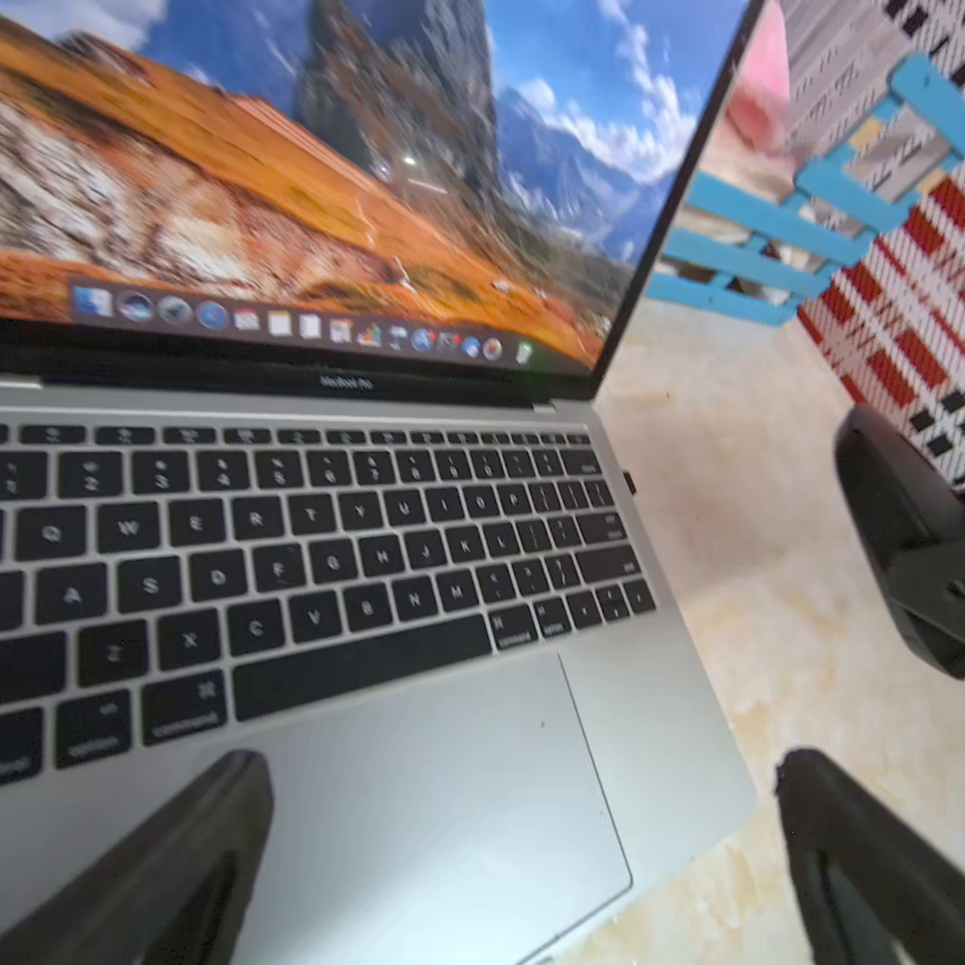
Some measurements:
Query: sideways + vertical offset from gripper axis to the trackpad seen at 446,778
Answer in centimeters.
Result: Left: 2.4 cm, then down: 8.7 cm.
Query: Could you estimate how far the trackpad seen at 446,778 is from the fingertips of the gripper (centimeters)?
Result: 10.9 cm.
